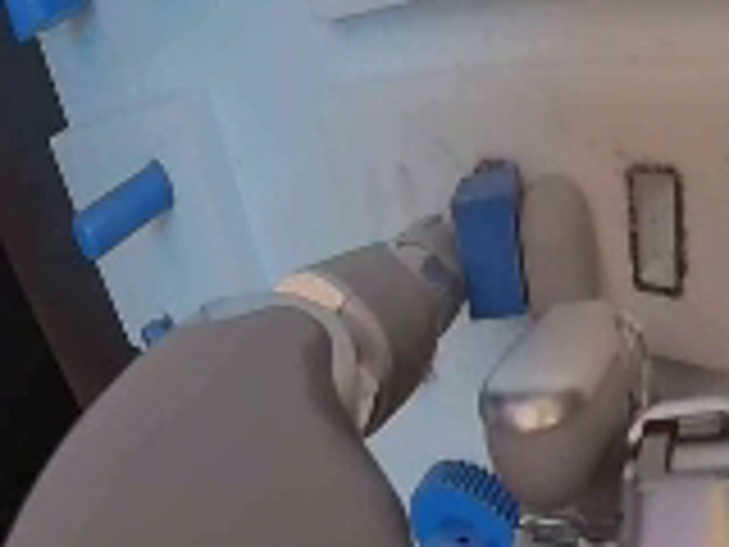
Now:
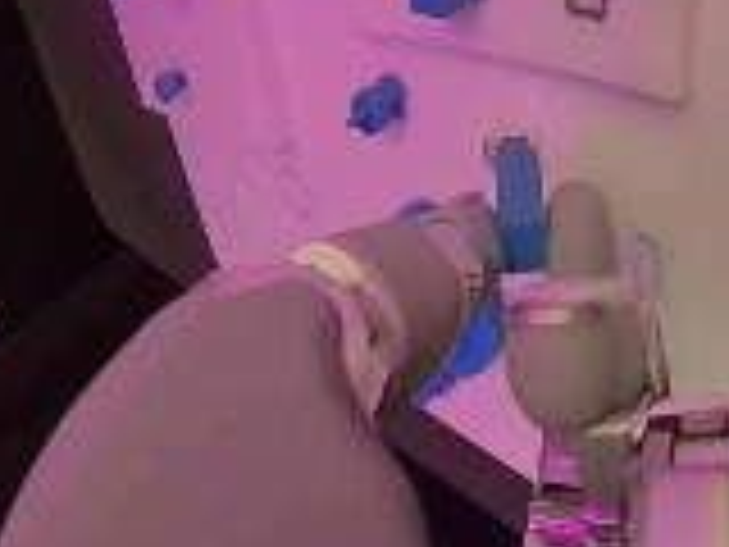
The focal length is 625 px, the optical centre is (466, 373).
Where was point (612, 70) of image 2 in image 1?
[691, 350]
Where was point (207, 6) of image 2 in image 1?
[194, 260]
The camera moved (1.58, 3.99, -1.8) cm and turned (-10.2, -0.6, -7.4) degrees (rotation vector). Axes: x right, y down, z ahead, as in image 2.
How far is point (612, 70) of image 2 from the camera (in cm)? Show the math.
In image 1: (691, 350)
Lens distortion: too large to triangulate
Estimated depth ≈ 14.7 cm
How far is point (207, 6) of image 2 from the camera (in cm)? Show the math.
In image 1: (194, 260)
Lens distortion: too large to triangulate
Estimated depth ≈ 24.8 cm
